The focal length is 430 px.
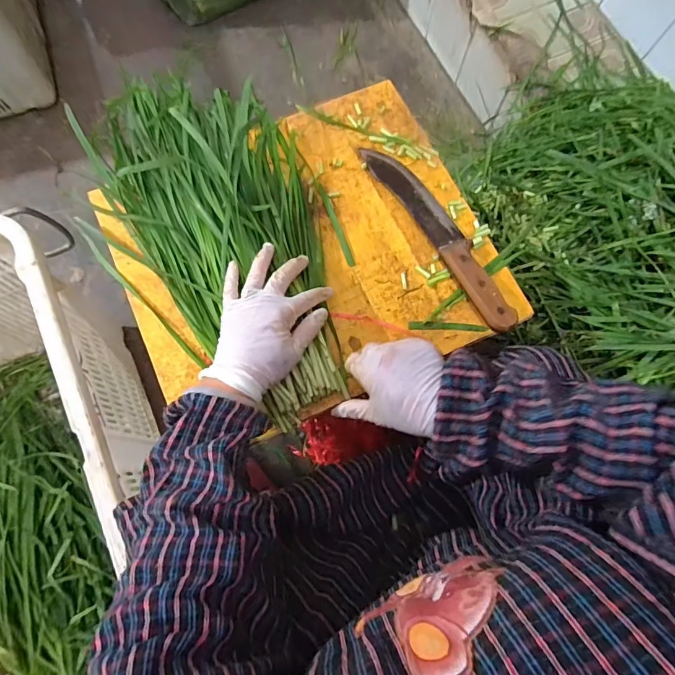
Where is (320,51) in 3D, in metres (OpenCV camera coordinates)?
(-0.044, -0.733, 1.097)

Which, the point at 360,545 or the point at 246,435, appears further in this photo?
the point at 360,545

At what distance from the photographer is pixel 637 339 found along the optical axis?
568 millimetres

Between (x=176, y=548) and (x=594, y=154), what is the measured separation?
0.76 metres

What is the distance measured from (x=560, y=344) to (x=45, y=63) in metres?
1.28

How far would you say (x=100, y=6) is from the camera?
1.12m

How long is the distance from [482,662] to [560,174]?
0.70 m

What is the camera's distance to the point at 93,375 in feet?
1.97

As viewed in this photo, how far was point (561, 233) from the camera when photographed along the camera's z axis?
676 mm

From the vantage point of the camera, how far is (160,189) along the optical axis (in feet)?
1.63

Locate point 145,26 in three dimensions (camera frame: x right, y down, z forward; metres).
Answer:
(-0.494, -0.802, 1.102)

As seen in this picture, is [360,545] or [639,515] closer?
[639,515]

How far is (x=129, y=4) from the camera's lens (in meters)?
1.12

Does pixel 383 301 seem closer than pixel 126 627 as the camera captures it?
No

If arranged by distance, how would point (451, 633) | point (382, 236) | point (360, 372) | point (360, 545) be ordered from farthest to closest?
1. point (382, 236)
2. point (360, 545)
3. point (360, 372)
4. point (451, 633)

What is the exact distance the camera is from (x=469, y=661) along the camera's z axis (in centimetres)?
20.4

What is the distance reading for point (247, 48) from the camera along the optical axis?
1.07 m

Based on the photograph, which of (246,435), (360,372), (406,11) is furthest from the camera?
(406,11)

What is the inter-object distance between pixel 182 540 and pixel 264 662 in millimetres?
95

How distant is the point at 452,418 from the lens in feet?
1.13

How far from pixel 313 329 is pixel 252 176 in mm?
211

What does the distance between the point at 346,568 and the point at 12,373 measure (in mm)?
793

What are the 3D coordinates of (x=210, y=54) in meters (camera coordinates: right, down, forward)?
(-0.312, -0.699, 1.055)
